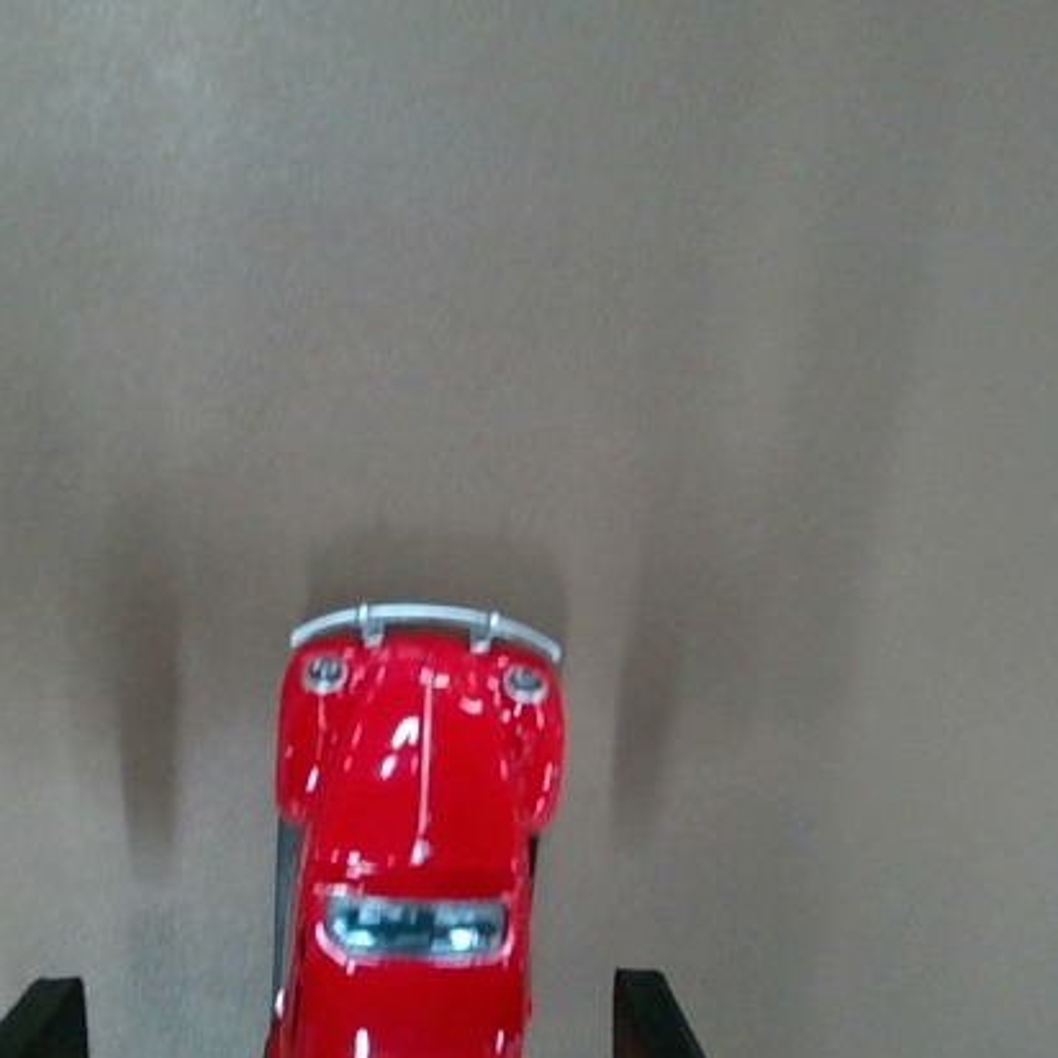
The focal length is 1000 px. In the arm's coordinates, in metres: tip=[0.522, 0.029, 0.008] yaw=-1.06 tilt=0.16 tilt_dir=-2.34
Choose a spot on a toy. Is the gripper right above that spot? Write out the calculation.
Toy: pixel (404, 928)
Going straight down, the gripper lands at: (353, 1003)
Gap right in the picture ≈ 0.008 m
Gap up in the picture ≈ 0.021 m
Picture right, in the arm's axes = (cos(yaw), sin(yaw)) = (cos(-1.06), sin(-1.06)) = (0.489, -0.872)
Picture up, in the arm's axes = (-sin(yaw), cos(yaw)) = (0.872, 0.489)
Move = gap right × picture right + gap up × picture up = 0.008 × (0.489, -0.872) + 0.021 × (0.872, 0.489) = (0.022, 0.003) m
Target = tip + move = (0.522, 0.029) + (0.022, 0.003) = (0.544, 0.032) m
Distance to move = √(0.022² + 0.003²) = 0.022 m
Lined up (within 0.02 m)? 0.022 ≥ 0.02, so no
